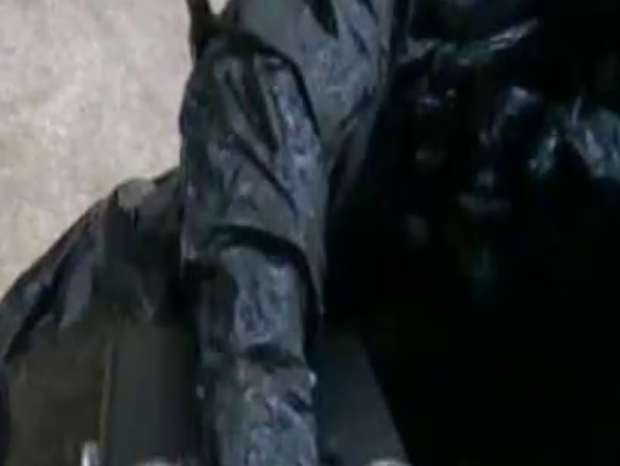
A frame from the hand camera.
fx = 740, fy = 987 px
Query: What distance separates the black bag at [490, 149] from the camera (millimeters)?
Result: around 200 millimeters
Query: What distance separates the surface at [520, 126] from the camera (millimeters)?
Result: around 199 millimeters
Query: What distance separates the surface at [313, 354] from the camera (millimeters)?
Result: around 111 millimeters
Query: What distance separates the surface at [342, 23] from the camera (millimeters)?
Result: around 132 millimeters
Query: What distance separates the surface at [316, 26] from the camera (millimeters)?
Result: around 131 millimeters
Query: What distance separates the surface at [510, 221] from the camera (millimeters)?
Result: around 209 millimeters
